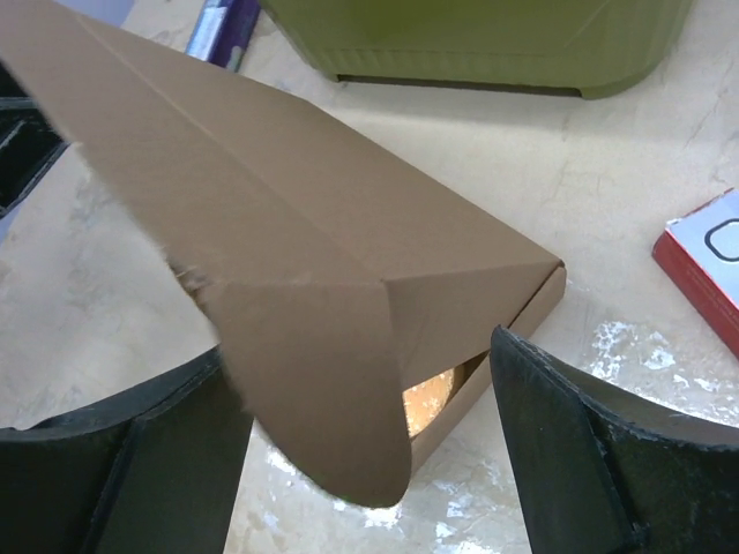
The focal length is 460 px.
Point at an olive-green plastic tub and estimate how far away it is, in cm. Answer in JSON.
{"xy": [591, 46], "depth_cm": 29.8}
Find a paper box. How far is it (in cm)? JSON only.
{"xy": [696, 251], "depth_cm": 26.1}
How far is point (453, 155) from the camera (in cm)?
38.8
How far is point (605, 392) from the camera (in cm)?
9.1
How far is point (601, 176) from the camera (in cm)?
33.7
